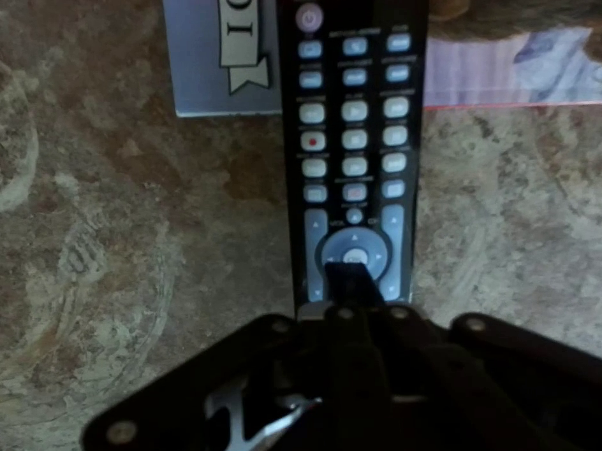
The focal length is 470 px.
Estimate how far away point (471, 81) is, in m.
0.17
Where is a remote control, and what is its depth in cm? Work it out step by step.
Pixel: (351, 42)
Edge pixels: (285, 154), (418, 154)
Apparent size = 418 - 285 = 133 px
Actual size ≈ 4.4 cm
Distance = focal length × actual size / apparent size = 470 × 4.4 / 133 = 15.5 cm
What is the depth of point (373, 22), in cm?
14.0
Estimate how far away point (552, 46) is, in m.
0.17
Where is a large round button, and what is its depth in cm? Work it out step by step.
Pixel: (356, 239)
Edge pixels: (325, 241), (386, 257)
Apparent size = √((386 - 325)² + (257 - 241)²) = 63 px
Actual size ≈ 2.3 cm
Distance = focal length × actual size / apparent size = 470 × 2.3 / 63 = 17.2 cm
